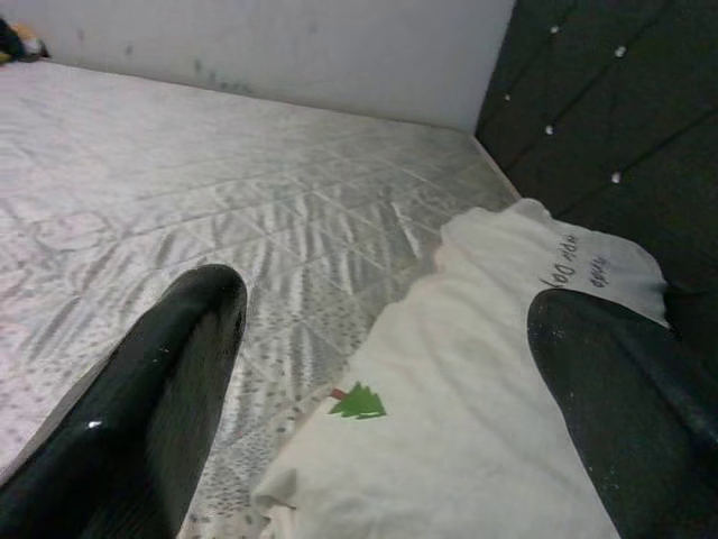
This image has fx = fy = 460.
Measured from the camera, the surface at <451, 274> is 20.5in away.
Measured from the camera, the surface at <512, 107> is 45.5in away.
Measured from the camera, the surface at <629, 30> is 30.3in away.
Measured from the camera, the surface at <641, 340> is 2.9in away.
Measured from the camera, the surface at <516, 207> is 26.4in away.
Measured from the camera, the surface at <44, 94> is 41.0in away.
